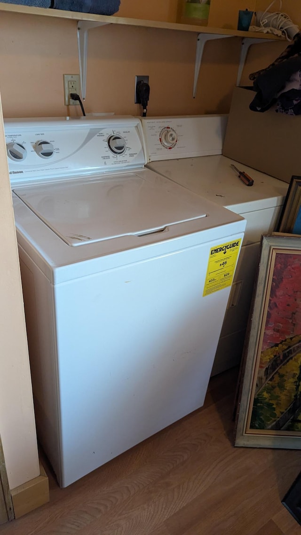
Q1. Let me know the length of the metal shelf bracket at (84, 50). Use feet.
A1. 1.0 feet

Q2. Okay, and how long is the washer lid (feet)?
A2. 1.8 feet

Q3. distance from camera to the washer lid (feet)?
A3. 5.3 feet

